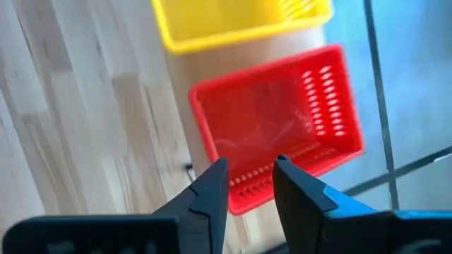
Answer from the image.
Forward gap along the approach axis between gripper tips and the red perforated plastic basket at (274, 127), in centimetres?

15.5 cm.

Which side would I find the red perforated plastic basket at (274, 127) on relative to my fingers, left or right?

Right.

